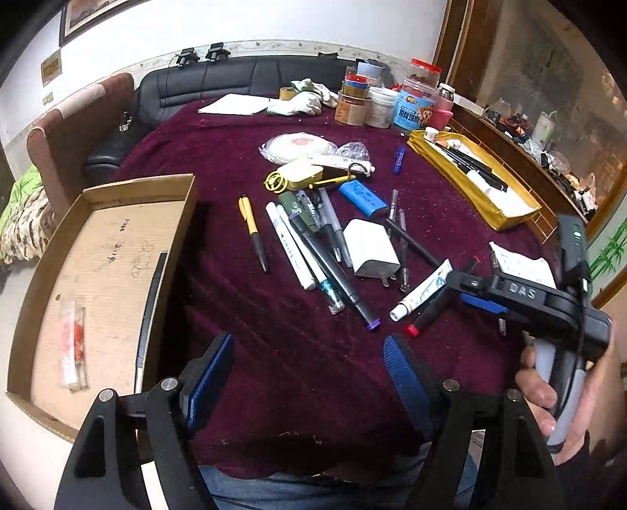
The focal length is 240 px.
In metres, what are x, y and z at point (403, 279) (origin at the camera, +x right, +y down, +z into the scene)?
(0.102, 0.010, 0.249)

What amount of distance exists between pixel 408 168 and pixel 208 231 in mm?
386

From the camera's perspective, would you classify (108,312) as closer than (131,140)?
Yes

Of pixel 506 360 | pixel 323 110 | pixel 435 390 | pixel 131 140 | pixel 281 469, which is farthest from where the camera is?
pixel 131 140

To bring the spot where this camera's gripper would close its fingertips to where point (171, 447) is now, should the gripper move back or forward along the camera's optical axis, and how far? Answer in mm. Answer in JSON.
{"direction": "back", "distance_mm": 87}

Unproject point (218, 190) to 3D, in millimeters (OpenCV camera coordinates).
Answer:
(-129, -111, 308)

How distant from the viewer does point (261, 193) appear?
12.33 inches

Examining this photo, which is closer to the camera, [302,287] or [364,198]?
[302,287]

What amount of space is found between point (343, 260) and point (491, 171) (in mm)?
549

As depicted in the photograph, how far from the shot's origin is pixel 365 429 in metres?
0.16

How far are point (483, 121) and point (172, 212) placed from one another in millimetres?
1437

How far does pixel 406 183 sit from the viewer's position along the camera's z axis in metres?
0.39

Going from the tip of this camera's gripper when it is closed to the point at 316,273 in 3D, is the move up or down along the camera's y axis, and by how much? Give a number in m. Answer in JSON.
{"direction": "up", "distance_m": 0.031}

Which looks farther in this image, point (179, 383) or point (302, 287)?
point (302, 287)

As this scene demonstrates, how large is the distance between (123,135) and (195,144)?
116.7 cm

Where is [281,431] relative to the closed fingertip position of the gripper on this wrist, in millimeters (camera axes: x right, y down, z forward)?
(-21, 85, 19)

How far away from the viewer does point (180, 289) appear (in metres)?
0.21

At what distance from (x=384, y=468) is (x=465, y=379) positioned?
0.12m

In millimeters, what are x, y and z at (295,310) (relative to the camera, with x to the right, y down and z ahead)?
(-14, 37, 216)

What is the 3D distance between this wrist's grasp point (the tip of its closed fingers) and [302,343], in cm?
7.2

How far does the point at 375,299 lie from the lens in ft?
0.77

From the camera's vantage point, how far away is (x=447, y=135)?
511 mm

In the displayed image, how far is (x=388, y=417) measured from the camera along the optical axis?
0.16m

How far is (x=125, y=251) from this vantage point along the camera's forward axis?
21.5 centimetres

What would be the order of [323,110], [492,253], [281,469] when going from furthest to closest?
[323,110] → [492,253] → [281,469]

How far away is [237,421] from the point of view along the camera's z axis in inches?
5.86

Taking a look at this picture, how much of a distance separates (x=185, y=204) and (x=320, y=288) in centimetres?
16.8
